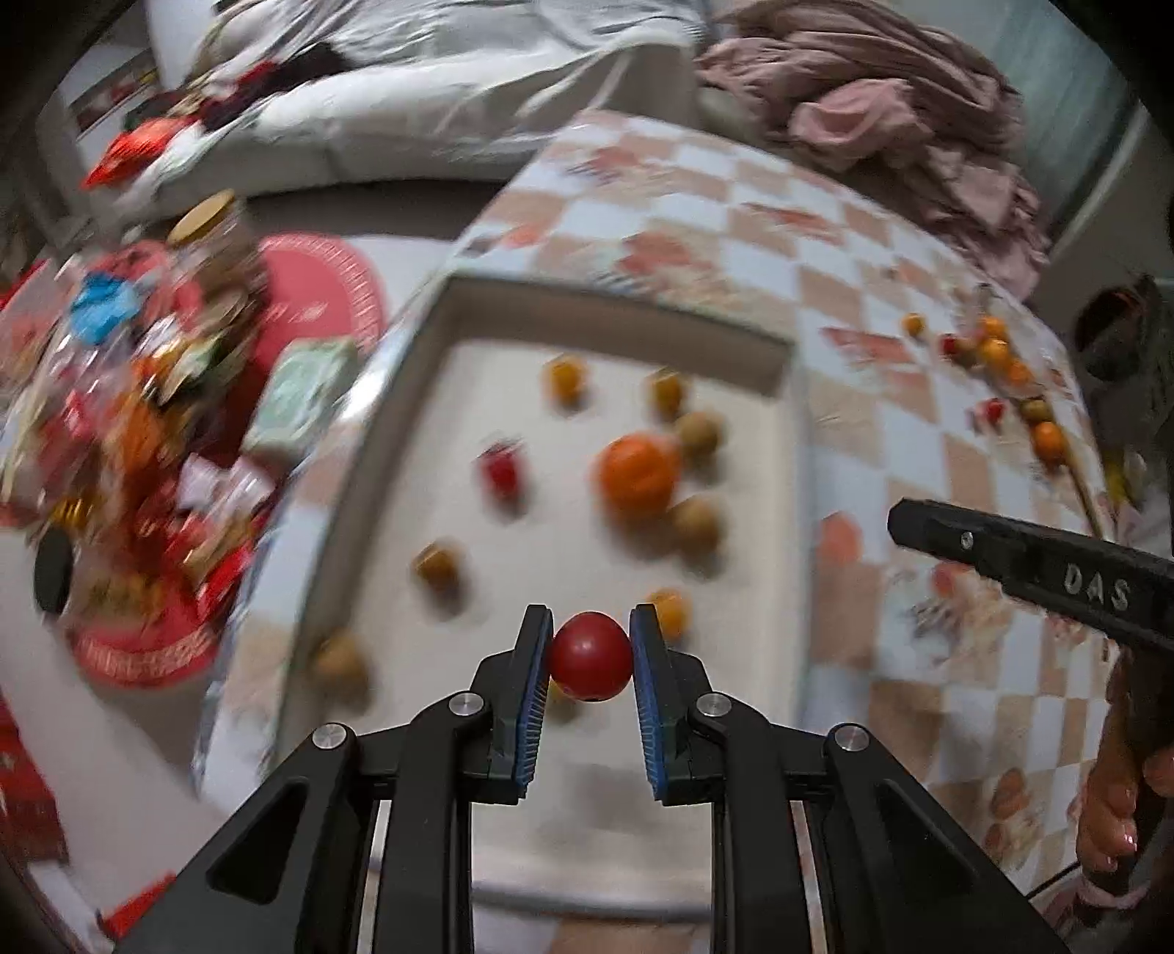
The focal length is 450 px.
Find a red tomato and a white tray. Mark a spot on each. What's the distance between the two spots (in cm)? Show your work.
Red tomato: at (588, 657), depth: about 10.7 cm
White tray: at (588, 839), depth: about 15.6 cm
Gap across the image: about 10.8 cm
Depth gap = 15.6 - 10.7 = 4.9 cm
Total distance = sqrt(gap across the image^2 + depth gap^2) = sqrt(10.8^2 + 4.9^2) = 11.9 cm
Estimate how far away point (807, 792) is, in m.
0.061
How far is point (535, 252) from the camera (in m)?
0.291
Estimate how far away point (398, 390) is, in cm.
20.8
